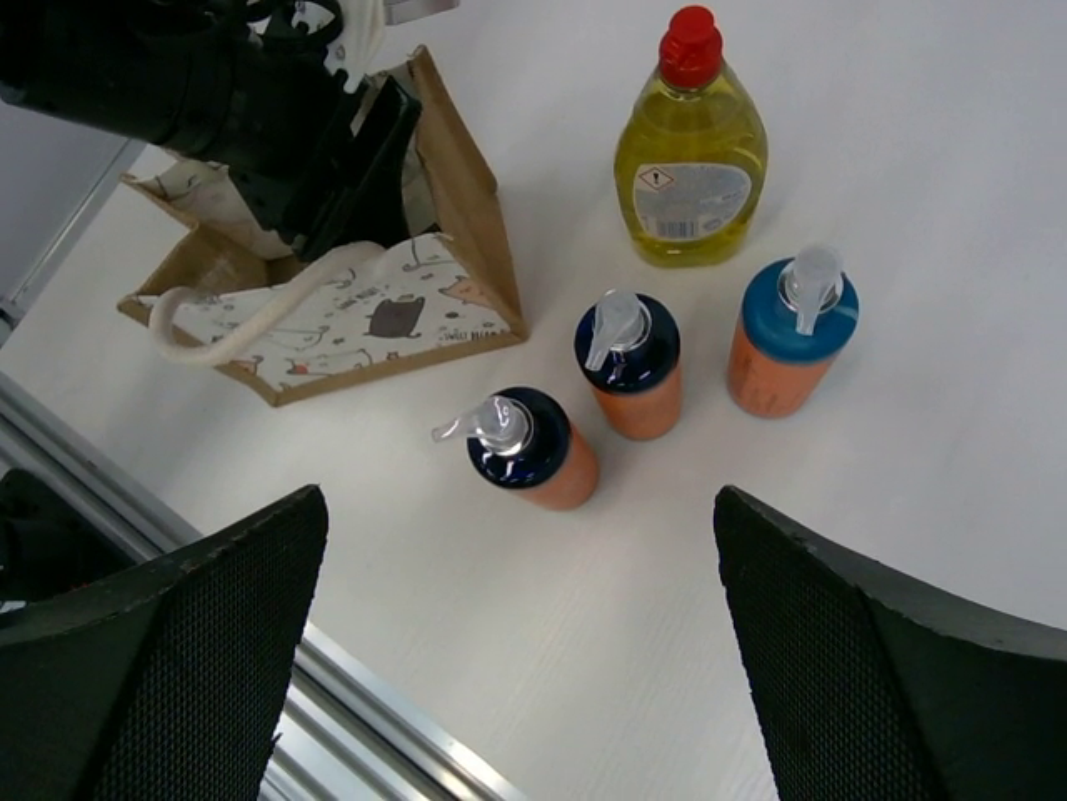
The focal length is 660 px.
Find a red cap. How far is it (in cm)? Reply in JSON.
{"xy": [691, 50], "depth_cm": 30.0}
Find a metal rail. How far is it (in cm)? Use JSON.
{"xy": [385, 720], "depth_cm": 45.3}
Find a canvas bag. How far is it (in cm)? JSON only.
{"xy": [335, 319], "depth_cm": 43.3}
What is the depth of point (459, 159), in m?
0.433
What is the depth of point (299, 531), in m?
0.130
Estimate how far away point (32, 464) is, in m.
0.573
